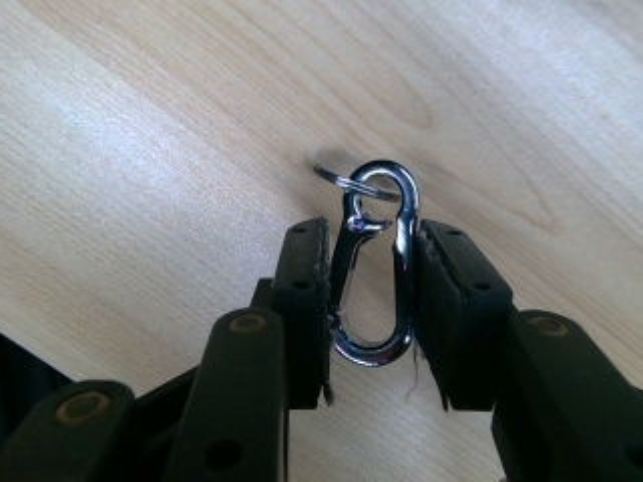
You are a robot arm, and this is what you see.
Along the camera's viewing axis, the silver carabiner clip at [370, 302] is 14 cm out.
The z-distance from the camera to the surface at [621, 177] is 12 cm.
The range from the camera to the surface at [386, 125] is 13 cm.
